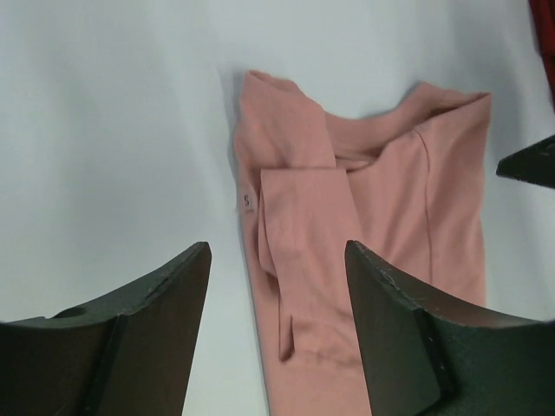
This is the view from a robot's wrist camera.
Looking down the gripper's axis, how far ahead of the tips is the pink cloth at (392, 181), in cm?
10.7 cm.
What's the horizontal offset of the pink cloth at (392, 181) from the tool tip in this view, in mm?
Right: 95 mm.
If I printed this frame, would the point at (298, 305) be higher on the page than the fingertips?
No.
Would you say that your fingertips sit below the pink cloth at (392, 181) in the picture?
Yes.
